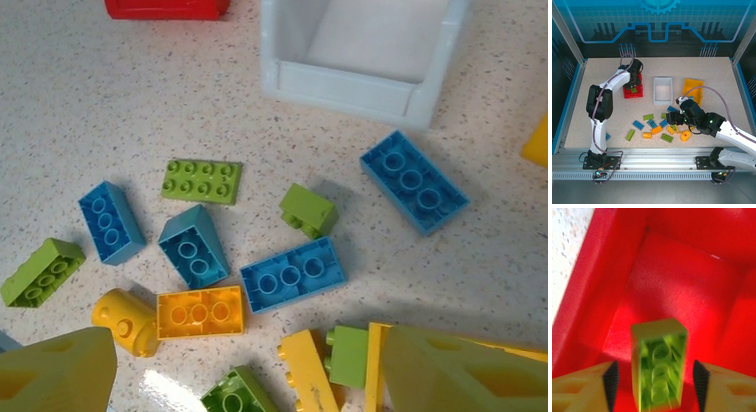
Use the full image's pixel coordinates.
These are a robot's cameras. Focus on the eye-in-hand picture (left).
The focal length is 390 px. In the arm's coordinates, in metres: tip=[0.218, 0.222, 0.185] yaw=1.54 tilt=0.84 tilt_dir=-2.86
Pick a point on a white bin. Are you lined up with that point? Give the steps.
White bin: at (369, 47)
Spot straight below the gripper: (329, 340)
Gap right in the image ≈ 0.044 m
Gap up in the image ≈ 0.213 m
Image right, in the arm's axes = (cos(yaw), sin(yaw)) = (cos(1.54), sin(1.54)) = (0.031, 1.000)
Image up, in the arm's axes = (-sin(yaw), cos(yaw)) = (-1.000, 0.031)
Move = gap right × image right + gap up × image up = 0.044 × (0.031, 1.000) + 0.213 × (-1.000, 0.031) = (-0.212, 0.051) m
Goal = tip + move = (0.218, 0.222) + (-0.212, 0.051) = (0.006, 0.273) m
Length of the move = √((-0.212)² + 0.051²) = 0.218 m
Lined up (within 0.02 m)? 0.218 ≥ 0.02, so no
